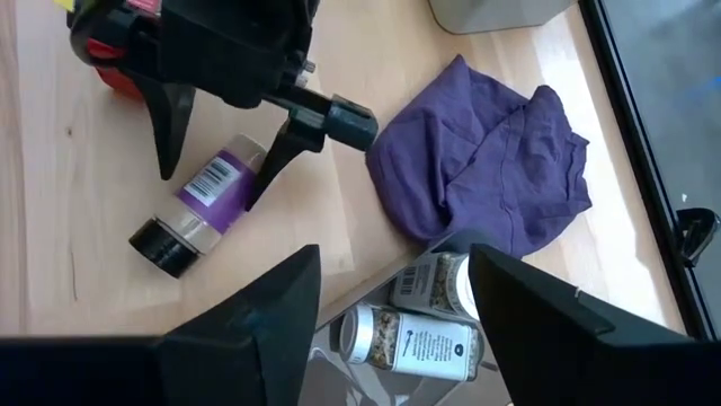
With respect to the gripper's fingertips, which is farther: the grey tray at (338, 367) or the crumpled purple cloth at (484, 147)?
crumpled purple cloth
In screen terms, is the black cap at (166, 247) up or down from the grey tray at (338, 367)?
up
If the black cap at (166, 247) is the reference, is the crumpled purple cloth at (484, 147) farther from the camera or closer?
farther
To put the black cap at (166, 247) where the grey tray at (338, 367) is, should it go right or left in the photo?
right
